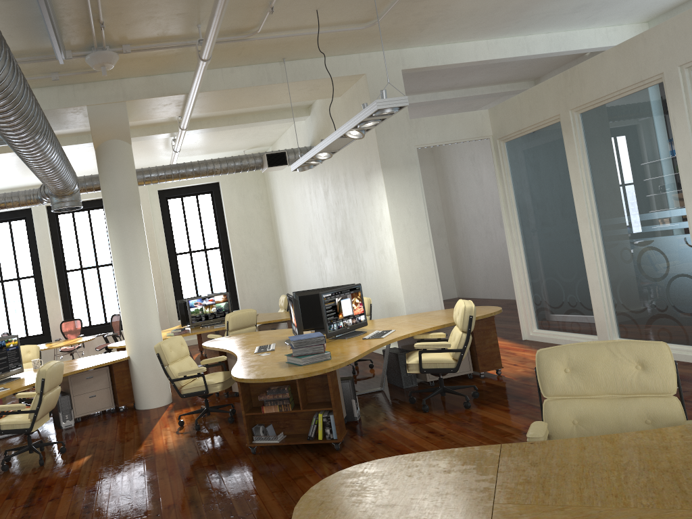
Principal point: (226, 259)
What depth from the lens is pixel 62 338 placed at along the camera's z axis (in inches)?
568

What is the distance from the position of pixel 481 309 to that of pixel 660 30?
133 inches

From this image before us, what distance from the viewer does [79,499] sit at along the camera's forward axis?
16.4 ft

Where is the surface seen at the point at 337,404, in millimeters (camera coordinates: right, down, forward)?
(976, 1272, 5257)

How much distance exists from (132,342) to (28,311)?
1312 centimetres

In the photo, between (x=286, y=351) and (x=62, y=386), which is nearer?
(x=286, y=351)

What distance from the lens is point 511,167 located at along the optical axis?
8589 millimetres

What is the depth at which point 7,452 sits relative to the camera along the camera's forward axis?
6.59 m

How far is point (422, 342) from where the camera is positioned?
5.84 meters

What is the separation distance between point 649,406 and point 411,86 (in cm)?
889

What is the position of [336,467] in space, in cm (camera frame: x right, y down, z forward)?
(88, 166, 479)

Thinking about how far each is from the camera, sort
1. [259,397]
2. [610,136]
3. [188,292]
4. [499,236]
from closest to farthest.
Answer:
1. [259,397]
2. [610,136]
3. [499,236]
4. [188,292]

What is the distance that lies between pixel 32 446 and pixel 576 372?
5.30 m

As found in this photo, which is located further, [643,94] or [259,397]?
[643,94]

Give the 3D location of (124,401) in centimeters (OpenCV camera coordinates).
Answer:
(-140, 196, 824)

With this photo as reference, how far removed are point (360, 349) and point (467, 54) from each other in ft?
17.7

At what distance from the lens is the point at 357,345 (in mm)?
6009

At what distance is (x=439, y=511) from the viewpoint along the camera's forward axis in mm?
2101

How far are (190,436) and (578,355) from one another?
4200 millimetres

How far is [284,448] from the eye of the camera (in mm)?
5486

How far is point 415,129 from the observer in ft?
28.2

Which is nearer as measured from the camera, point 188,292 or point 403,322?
point 403,322

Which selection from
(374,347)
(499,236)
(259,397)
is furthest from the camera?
(499,236)
